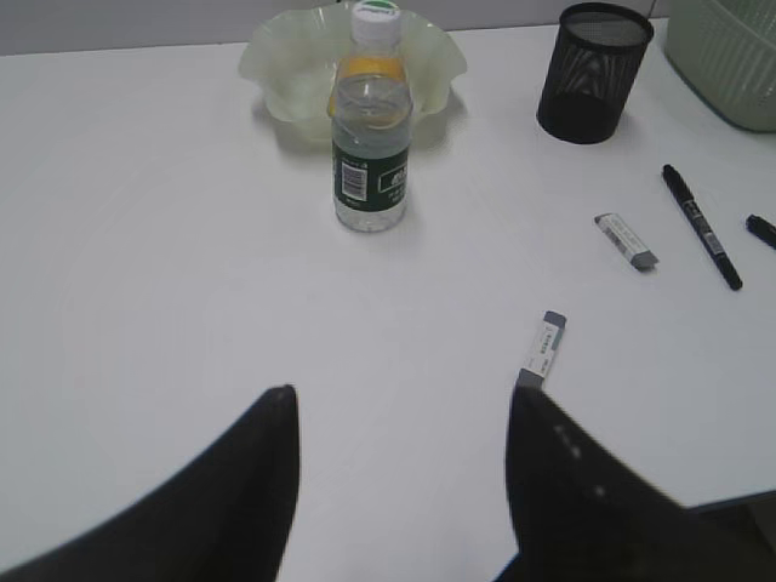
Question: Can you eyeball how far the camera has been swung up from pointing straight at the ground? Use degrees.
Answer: 39

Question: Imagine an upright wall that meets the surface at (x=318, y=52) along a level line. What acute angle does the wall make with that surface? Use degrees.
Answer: 32

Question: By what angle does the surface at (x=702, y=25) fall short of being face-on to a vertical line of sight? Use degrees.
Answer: 85

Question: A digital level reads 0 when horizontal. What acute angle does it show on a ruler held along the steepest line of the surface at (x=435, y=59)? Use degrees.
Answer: 51

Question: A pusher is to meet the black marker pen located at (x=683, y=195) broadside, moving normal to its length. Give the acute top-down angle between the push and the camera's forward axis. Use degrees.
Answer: 85

